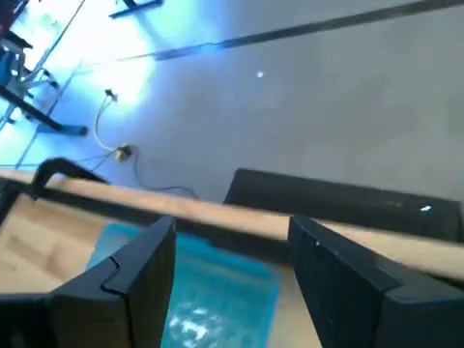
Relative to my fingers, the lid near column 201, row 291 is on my left.
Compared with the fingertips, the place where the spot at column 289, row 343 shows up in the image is lower.
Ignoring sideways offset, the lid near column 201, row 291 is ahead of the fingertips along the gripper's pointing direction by 14 centimeters.
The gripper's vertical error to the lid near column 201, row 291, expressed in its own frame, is 15 centimeters down.
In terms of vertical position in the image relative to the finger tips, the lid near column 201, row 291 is further down.
